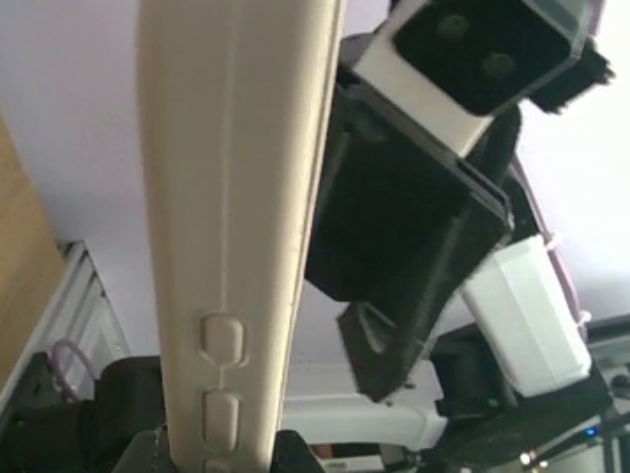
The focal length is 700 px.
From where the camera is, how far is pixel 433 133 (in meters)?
0.25

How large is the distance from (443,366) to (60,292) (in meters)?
0.40

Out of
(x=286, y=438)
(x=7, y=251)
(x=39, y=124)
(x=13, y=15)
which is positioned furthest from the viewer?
(x=39, y=124)

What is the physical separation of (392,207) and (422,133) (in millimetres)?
27

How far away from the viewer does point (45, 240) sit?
69.2 centimetres

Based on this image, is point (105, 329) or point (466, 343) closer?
point (466, 343)

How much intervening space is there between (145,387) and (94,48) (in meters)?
0.38

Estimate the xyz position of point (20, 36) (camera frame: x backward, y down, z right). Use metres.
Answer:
(-0.676, -0.207, -0.303)

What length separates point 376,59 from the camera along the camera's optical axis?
0.24 m

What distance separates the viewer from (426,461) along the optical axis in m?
0.55

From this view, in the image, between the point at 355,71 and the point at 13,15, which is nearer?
the point at 355,71

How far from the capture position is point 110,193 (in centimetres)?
76.5

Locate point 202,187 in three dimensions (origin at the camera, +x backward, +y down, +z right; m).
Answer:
(-0.055, -0.004, -0.009)

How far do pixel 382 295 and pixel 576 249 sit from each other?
2.167 ft

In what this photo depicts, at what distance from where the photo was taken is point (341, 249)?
0.833ft

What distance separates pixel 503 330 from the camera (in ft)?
1.54

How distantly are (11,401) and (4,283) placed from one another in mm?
106

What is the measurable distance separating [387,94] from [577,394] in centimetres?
35.3

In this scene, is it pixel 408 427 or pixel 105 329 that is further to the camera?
pixel 105 329

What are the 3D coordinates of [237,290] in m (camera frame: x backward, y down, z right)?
(-0.062, 0.005, -0.007)

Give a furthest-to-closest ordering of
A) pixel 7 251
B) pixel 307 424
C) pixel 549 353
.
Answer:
pixel 7 251
pixel 307 424
pixel 549 353

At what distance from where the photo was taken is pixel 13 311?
0.58m

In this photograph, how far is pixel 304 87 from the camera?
0.166 ft
